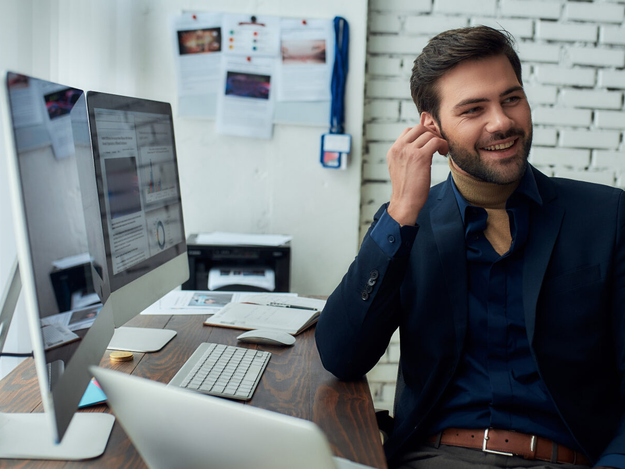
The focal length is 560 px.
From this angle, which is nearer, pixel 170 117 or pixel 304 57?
pixel 170 117

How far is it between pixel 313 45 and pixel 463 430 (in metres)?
1.94

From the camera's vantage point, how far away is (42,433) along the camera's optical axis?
855mm

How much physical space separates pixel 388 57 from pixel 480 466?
2116 millimetres

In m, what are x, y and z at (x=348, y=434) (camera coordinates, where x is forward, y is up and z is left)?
(0.91, -0.33, -0.06)

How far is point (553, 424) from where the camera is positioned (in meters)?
1.12

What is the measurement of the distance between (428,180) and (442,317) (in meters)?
0.30

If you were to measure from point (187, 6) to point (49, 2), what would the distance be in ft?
2.54

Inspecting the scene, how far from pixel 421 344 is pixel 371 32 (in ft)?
6.29

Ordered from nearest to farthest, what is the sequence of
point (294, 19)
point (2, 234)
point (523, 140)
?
point (523, 140)
point (2, 234)
point (294, 19)

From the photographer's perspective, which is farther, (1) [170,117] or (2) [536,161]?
(2) [536,161]

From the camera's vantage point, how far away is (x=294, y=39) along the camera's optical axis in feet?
8.44

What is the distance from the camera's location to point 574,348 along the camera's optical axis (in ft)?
3.77

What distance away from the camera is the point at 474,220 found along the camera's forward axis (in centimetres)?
126

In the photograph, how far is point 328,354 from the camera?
115 cm

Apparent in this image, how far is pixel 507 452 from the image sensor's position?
3.60 feet

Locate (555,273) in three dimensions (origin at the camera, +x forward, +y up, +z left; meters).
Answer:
(1.17, -0.08, -0.52)

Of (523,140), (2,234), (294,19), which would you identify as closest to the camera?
(523,140)

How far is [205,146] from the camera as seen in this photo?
8.59 ft

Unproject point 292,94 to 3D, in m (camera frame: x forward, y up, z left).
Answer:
(2.61, 0.65, 0.09)

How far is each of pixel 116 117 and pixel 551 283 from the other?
0.95 m

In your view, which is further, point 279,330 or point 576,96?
point 576,96

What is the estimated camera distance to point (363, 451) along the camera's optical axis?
2.82 feet
